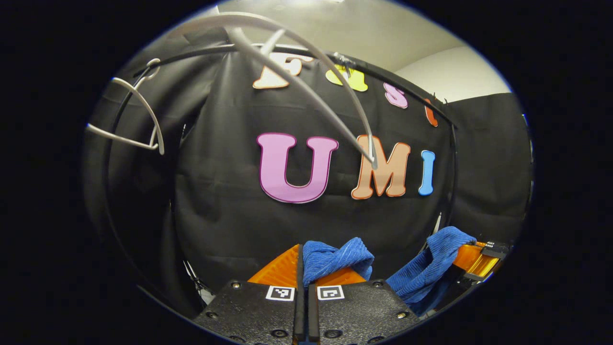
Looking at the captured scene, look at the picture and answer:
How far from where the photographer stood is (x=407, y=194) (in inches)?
24.49

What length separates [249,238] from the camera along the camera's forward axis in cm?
50.2

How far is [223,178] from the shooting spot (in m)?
0.51

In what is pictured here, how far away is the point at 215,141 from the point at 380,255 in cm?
91.3

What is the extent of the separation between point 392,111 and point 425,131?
297 millimetres

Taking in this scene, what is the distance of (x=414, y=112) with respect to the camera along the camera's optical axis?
26.46 inches

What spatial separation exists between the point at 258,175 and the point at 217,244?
0.35 metres

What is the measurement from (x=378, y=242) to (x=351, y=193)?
308 millimetres

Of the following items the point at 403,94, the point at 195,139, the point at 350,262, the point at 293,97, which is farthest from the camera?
the point at 403,94

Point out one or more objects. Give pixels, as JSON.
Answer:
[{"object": "blue ribbed knit garment", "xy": [335, 261]}]

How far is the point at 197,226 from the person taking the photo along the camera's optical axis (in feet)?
1.45

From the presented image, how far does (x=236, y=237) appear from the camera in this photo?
490 mm

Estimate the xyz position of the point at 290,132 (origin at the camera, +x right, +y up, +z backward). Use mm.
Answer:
(-58, 179, -561)

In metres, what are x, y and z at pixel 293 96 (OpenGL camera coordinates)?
(-0.053, 0.366, -0.558)

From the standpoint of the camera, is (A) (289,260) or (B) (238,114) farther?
(B) (238,114)

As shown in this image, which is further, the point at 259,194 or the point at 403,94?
the point at 403,94

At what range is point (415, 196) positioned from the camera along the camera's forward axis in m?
0.63

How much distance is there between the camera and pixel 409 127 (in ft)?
2.12
